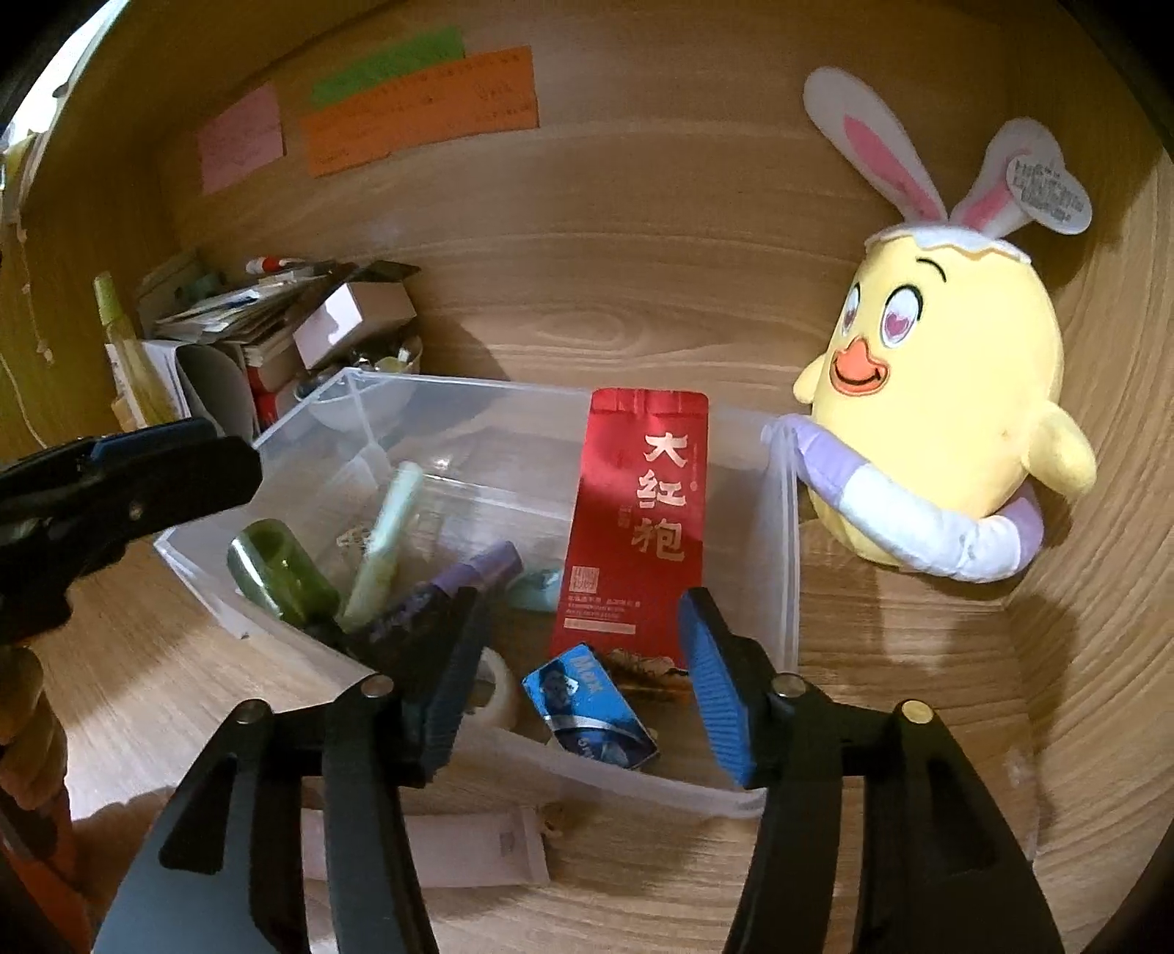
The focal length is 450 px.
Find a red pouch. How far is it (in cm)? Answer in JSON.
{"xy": [639, 522], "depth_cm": 18.3}
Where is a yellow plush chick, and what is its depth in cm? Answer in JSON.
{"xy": [947, 412], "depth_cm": 13.2}
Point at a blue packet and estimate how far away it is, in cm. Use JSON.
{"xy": [591, 709], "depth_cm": 14.3}
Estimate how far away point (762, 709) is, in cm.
7.0
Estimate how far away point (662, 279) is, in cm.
27.7
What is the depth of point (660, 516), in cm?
18.4
